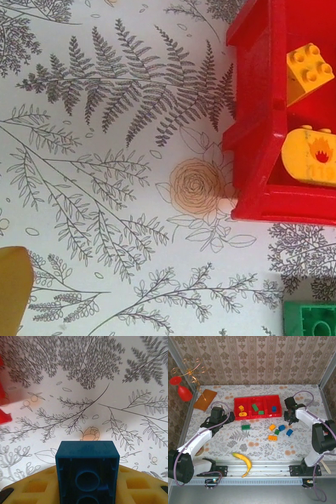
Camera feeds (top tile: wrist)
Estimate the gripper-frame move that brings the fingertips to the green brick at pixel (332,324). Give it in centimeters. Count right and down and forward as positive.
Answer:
8.8, 12.4, 6.7
